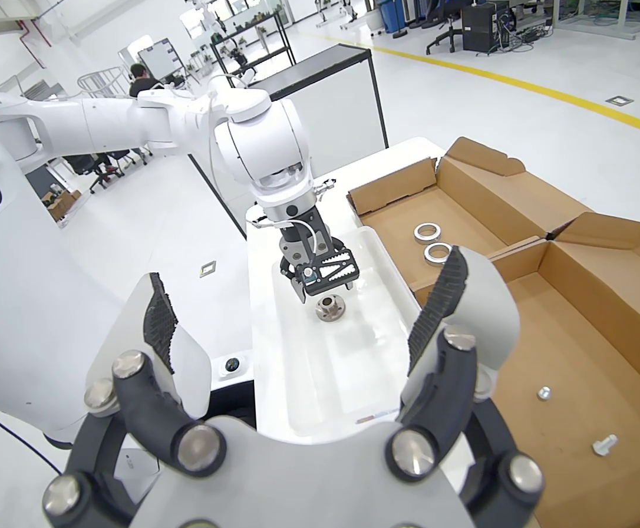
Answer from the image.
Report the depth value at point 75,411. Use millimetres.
Looks like 373 mm.
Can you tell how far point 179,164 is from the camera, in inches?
It's roughly 153.8 in from the lens.
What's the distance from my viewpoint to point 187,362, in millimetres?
512 mm or so.
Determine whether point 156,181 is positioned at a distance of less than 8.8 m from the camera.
Yep
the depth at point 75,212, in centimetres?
423.8 cm from the camera.
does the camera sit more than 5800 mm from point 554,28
Nope
